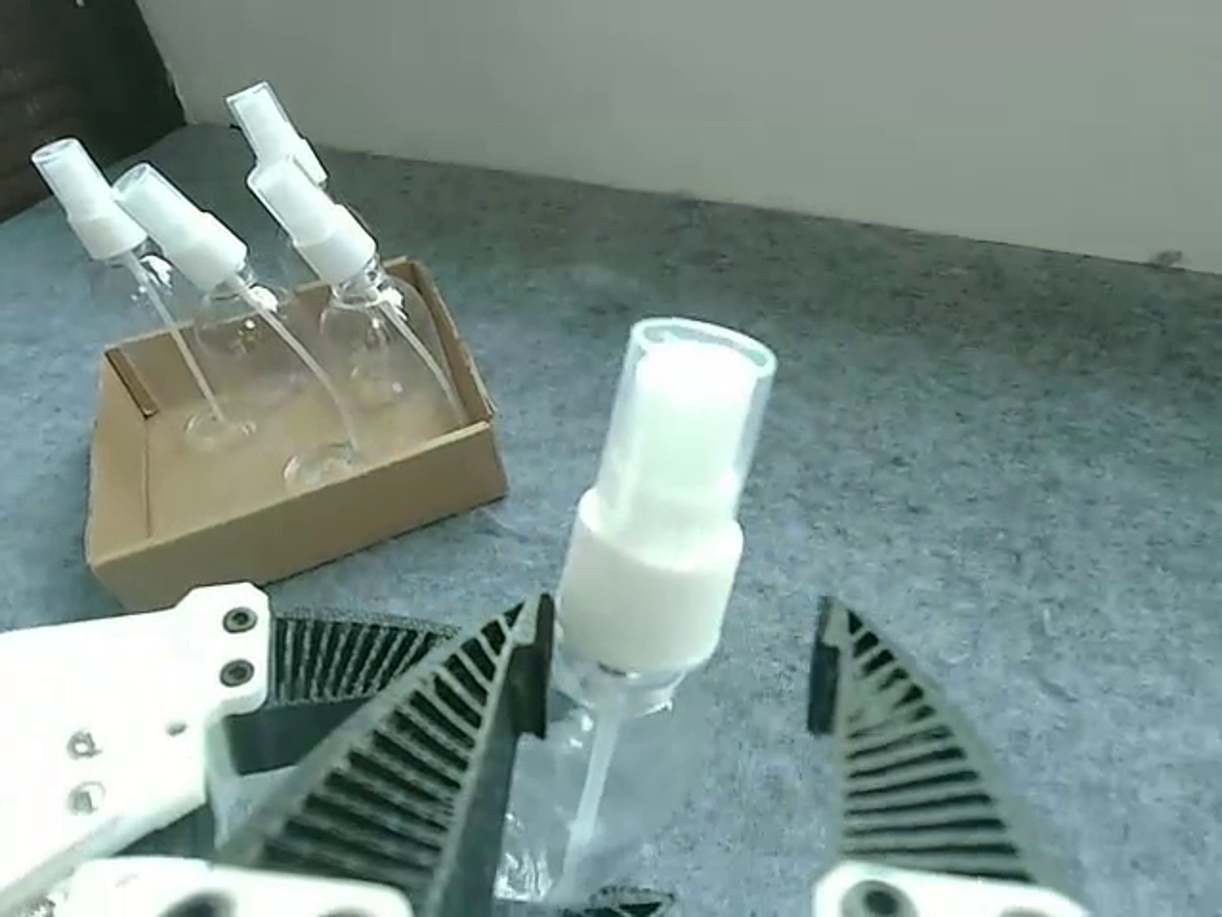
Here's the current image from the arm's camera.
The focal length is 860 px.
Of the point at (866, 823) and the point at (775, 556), the point at (866, 823) is higher.
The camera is 10.5 in above the tabletop.
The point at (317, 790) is 7.5 in above the tabletop.
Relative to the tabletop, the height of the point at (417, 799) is 7.3 in.
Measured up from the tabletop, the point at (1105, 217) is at 0.6 in.
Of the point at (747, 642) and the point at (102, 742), the point at (102, 742) is higher.
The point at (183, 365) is 0.8 in above the tabletop.
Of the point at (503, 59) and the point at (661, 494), the point at (661, 494) is higher.
